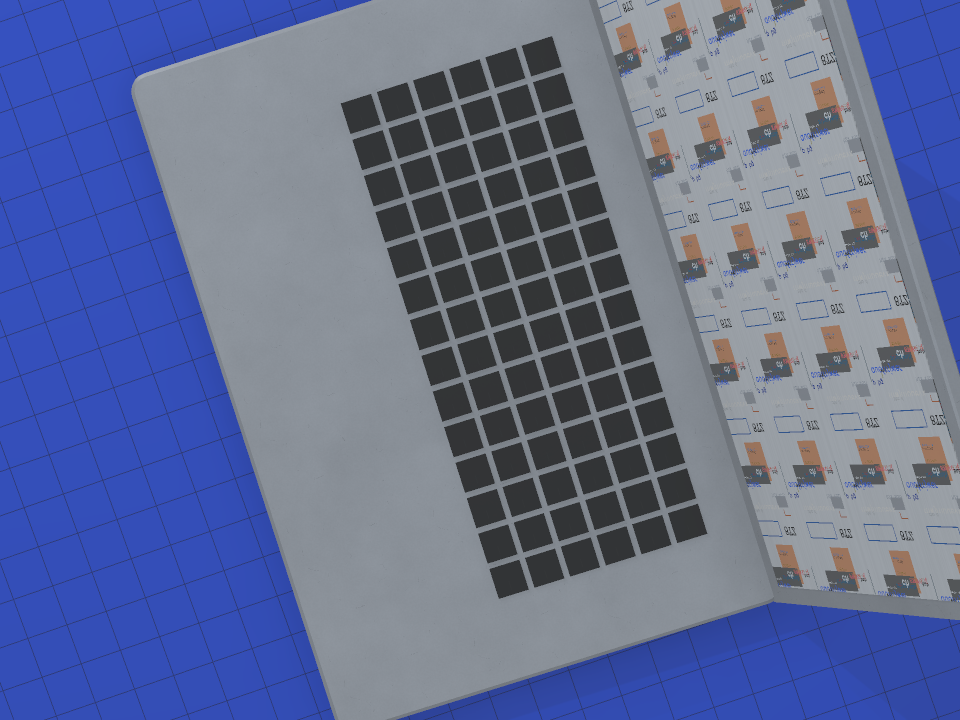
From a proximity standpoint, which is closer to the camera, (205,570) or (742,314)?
(742,314)

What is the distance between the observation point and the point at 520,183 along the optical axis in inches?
47.38

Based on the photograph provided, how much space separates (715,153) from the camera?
1.13m

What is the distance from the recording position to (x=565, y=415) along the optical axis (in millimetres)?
1211

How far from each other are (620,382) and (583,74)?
15.6cm

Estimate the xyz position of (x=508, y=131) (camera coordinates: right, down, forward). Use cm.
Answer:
(1.4, -11.5, 120.1)

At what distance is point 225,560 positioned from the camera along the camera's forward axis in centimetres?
123.1

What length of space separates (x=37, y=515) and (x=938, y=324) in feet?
1.58

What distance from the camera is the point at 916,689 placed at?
1.24 meters

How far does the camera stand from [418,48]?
47.18 inches

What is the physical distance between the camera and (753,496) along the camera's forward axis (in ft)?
3.95

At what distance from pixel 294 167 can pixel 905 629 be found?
0.39 metres

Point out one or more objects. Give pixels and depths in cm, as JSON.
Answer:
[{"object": "laptop", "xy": [564, 327], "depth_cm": 120.9}]

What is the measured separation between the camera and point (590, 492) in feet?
3.98

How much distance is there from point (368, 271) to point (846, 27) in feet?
1.01

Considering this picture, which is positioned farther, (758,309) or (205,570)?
(205,570)

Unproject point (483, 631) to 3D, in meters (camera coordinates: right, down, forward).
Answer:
(0.002, 0.138, 1.221)
